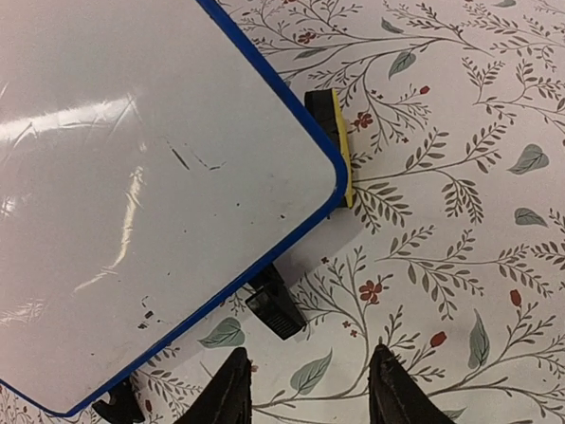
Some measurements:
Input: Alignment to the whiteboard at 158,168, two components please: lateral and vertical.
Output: It needs 5.8 cm left and 4.7 cm up.
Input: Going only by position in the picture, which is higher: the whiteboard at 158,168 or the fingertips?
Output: In the picture, the whiteboard at 158,168 appears higher than the fingertips.
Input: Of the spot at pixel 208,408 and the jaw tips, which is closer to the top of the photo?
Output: The jaw tips are nearer the top of the photo than the spot at pixel 208,408.
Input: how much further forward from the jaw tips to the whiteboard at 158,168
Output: 4.9 cm forward.
